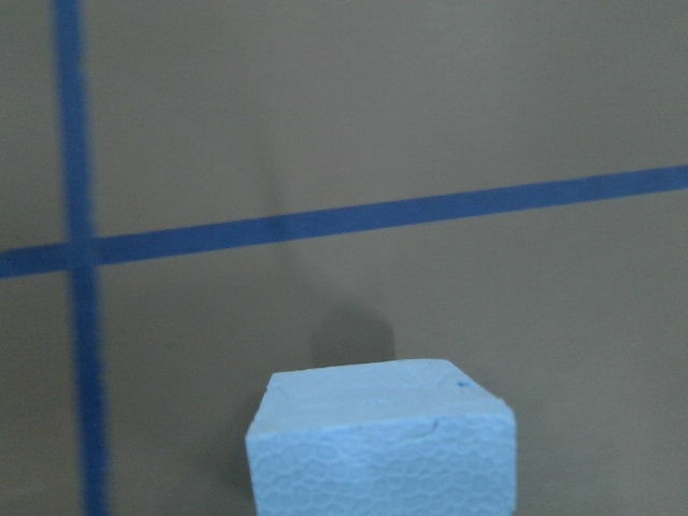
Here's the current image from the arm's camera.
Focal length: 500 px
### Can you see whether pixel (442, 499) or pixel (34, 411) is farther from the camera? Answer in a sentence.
Between pixel (442, 499) and pixel (34, 411), the greater distance from the camera belongs to pixel (34, 411).

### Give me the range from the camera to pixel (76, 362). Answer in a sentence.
The distance from the camera to pixel (76, 362) comes out to 19 centimetres.

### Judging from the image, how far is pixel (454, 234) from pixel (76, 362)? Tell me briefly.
The distance from pixel (454, 234) to pixel (76, 362) is 15 centimetres.

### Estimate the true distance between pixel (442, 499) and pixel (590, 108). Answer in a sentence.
The actual distance between pixel (442, 499) and pixel (590, 108) is close to 17 centimetres.

